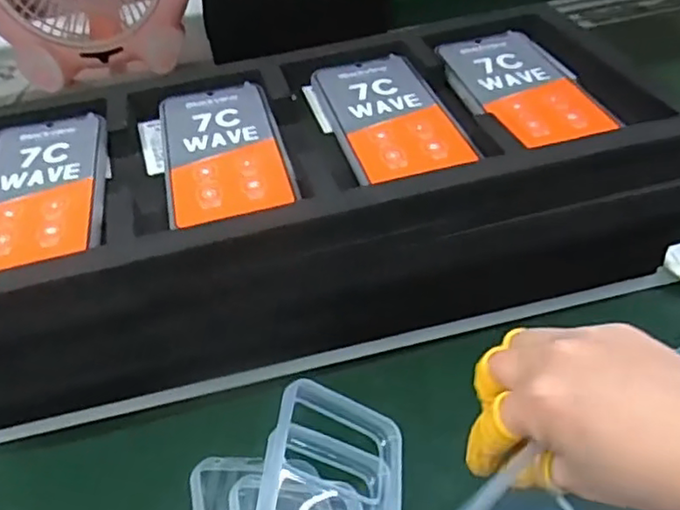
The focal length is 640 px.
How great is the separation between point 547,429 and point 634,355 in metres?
0.045

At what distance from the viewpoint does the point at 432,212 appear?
367 millimetres

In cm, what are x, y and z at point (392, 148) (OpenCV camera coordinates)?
(3.3, -6.8, 41.1)

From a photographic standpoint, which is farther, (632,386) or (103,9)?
(103,9)

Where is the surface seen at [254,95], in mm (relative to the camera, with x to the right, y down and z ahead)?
(-63, -118, 477)

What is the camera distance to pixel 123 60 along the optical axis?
778mm

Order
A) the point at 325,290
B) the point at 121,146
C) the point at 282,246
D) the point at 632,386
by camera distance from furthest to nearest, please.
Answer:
the point at 121,146 → the point at 325,290 → the point at 282,246 → the point at 632,386

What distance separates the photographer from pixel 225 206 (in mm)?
381

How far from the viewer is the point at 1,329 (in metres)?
0.340

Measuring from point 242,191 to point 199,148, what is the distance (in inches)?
2.53

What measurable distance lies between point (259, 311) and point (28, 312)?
126mm

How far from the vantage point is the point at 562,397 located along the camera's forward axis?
242 mm

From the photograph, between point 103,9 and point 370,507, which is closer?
point 370,507

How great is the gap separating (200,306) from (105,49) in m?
0.518

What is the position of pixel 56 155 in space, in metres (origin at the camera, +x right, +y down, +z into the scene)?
(-0.193, -0.068, 0.437)

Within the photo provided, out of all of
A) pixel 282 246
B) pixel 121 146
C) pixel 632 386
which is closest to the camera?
pixel 632 386

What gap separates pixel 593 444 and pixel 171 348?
0.825ft

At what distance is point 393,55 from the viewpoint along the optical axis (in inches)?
19.80

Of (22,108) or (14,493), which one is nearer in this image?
(14,493)

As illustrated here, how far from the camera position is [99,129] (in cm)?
45.7

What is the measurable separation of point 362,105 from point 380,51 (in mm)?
77

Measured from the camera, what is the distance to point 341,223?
0.356 m

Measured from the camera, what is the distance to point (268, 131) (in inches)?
17.39
